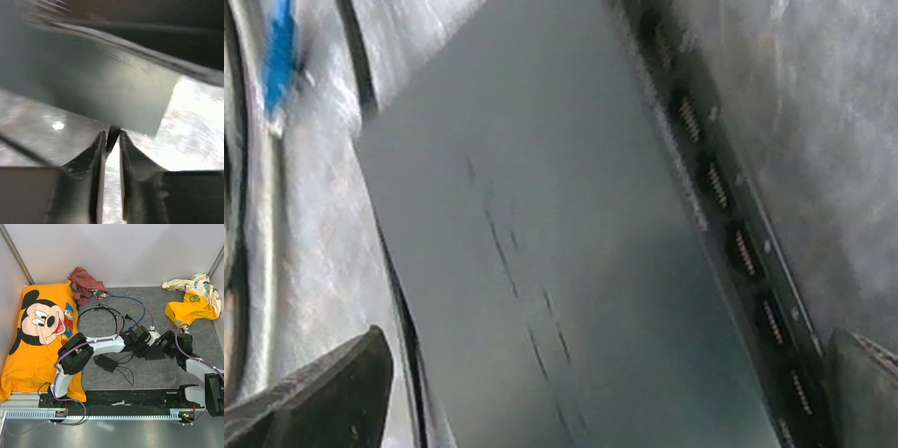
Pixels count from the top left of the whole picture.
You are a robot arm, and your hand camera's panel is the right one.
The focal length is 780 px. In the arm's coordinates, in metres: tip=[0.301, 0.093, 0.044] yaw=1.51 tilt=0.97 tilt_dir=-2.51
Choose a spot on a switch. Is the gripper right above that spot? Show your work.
Switch: at (583, 363)
Where the gripper would land: (644, 341)
Gap right in the picture ≈ -0.018 m
Gap up in the picture ≈ -0.008 m
Picture right, in the arm's axes = (cos(yaw), sin(yaw)) = (cos(1.51), sin(1.51)) = (0.061, 0.998)
Picture up, in the arm's axes = (-sin(yaw), cos(yaw)) = (-0.998, 0.061)
Move = gap right × picture right + gap up × picture up = -0.018 × (0.061, 0.998) + (-0.008) × (-0.998, 0.061) = (0.007, -0.018) m
New position = tip + move = (0.301, 0.093) + (0.007, -0.018) = (0.308, 0.075) m
Distance to move = √(0.007² + (-0.018)²) = 0.019 m
Lined up (within 0.02 m)? 0.019 < 0.02, so yes
